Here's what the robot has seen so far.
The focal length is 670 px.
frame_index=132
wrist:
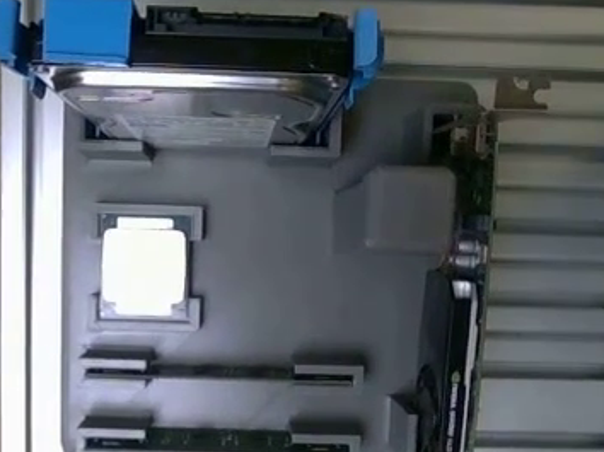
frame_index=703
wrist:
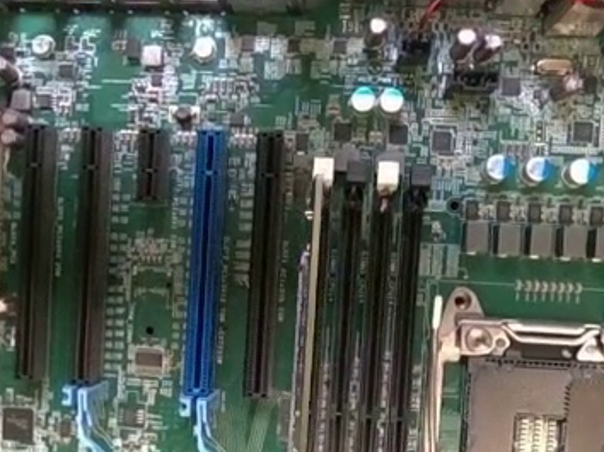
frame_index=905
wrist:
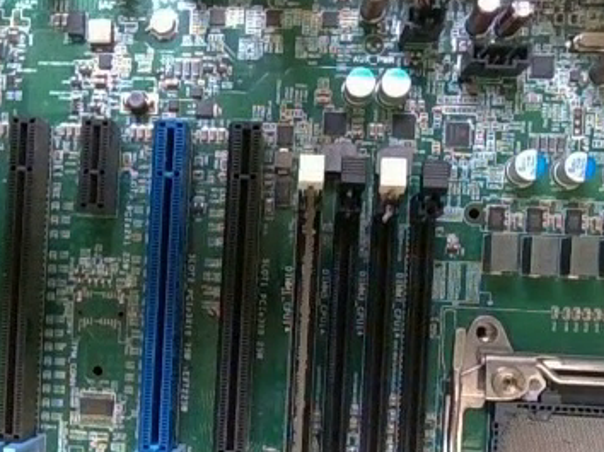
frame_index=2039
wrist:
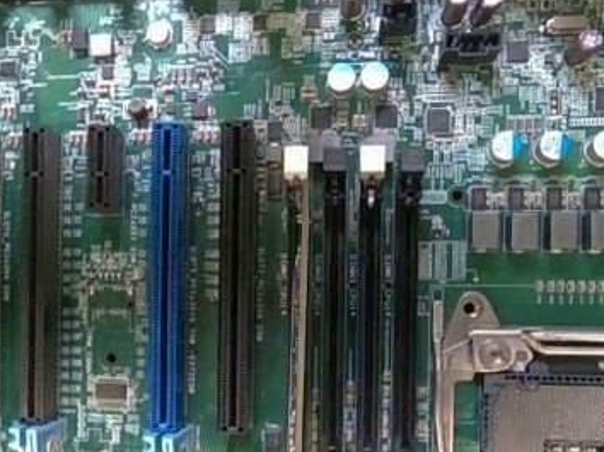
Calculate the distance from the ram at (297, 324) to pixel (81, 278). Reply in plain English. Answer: Roughly 0.069 m in a straight line.
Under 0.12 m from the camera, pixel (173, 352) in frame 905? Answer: No.
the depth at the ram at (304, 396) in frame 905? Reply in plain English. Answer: Around 0.181 m.
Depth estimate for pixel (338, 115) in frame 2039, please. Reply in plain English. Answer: Approximately 0.204 m.
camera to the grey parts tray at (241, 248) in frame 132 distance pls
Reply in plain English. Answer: It's 0.352 m away.
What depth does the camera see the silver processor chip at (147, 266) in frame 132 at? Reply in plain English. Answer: 0.334 m from the camera.
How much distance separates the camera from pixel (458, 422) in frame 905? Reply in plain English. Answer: It's roughly 0.181 m from the lens.
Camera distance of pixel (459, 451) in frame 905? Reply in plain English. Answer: Maybe 0.180 m.
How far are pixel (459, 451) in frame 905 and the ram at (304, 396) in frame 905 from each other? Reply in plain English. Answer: roughly 0.044 m
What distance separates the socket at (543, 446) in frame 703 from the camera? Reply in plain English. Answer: I'd say 0.227 m.
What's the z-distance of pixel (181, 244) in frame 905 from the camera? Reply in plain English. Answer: Looks like 0.181 m.
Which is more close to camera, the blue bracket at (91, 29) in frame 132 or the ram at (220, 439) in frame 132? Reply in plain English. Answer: I'd say the blue bracket.
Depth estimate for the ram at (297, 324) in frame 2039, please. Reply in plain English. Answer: Close to 0.195 m.
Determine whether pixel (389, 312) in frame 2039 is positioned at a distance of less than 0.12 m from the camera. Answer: No.
